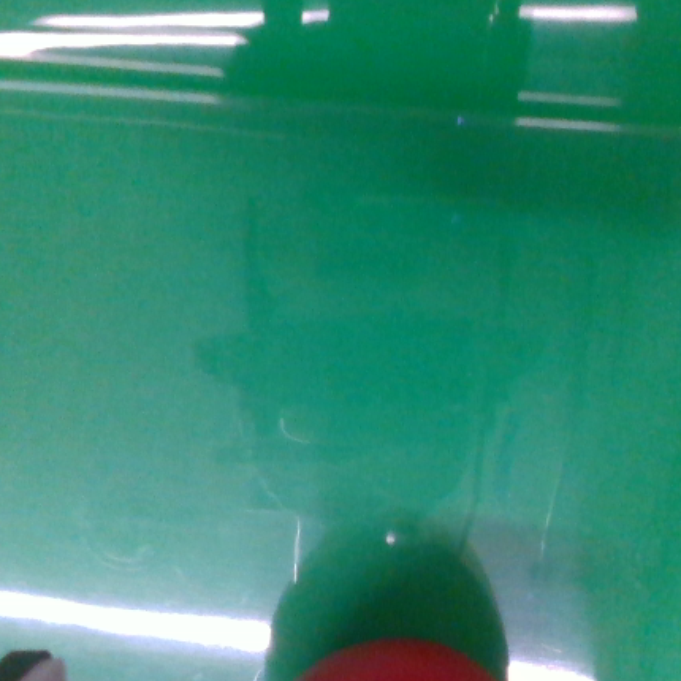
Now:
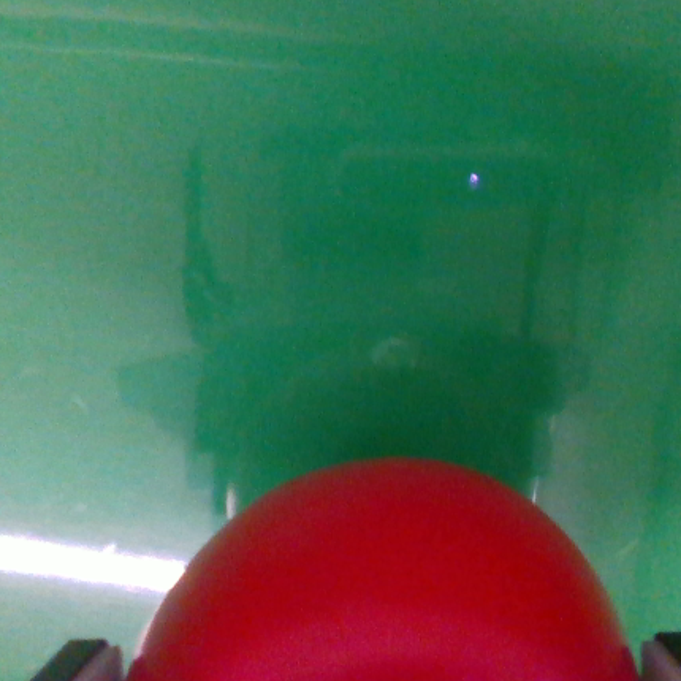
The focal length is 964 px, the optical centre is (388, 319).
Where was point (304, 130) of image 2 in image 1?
[338, 386]
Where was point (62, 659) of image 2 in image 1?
on the gripper
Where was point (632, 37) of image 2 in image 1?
[560, 323]
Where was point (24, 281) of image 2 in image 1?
[146, 490]
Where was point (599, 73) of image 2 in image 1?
[538, 346]
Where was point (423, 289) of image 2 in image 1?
[420, 491]
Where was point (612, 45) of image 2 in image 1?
[546, 328]
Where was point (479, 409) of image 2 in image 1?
[461, 575]
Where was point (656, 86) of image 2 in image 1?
[577, 354]
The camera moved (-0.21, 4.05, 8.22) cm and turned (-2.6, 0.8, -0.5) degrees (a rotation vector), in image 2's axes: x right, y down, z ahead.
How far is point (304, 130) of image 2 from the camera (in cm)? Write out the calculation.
Match in image 1: (338, 386)
Lens distortion: small
Corrected for the turn = (338, 386) rotated by (2.6, -0.8, 0.5) degrees = (324, 342)
Parallax in y = 342 - 130 = 212 px
Pixels from centre = 342 - 319 = 23 px
Depth = (focal length * move down - pixels from centre * move ahead) / parallax = (964 * 4.05 - 23 * 8.22) / 212 = (3904.2 - 189.06) / 212 = 3715.14 / 212 = 17.5 cm
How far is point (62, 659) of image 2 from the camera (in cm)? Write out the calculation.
Match in image 1: it moves with the camera, so can't triangulate
Depth: about 13.4 cm
